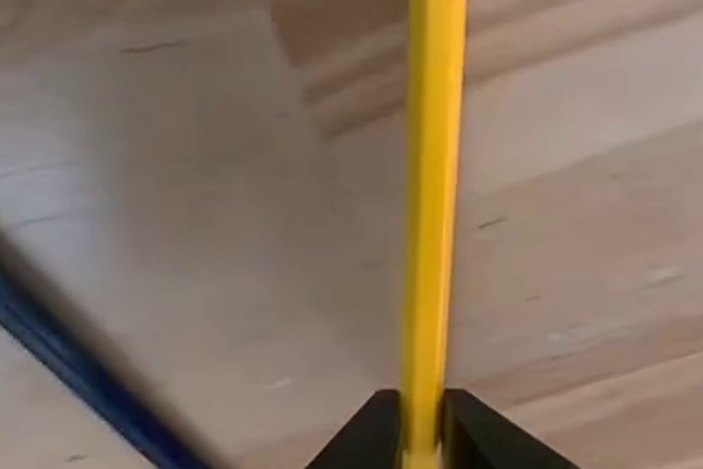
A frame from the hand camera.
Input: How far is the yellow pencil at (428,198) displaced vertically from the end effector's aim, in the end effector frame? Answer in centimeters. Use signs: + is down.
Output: -4.0
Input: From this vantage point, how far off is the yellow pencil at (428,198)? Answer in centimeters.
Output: 8.8
